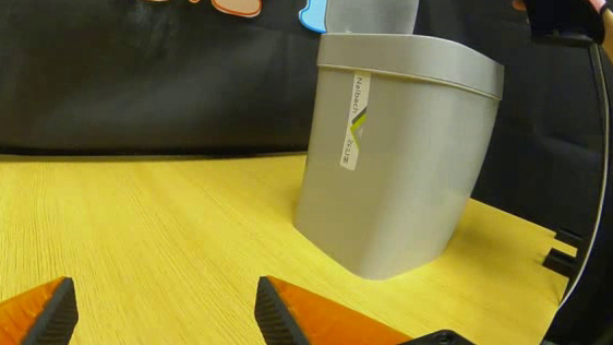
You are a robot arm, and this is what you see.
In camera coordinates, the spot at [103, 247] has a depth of 12.2 in.
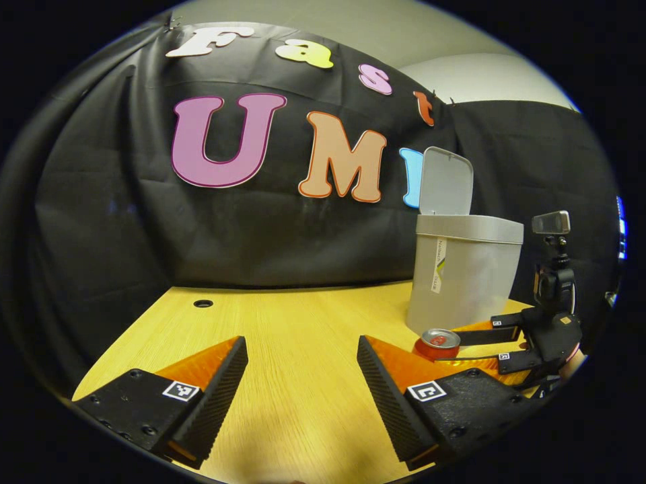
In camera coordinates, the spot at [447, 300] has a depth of 13.1 in.
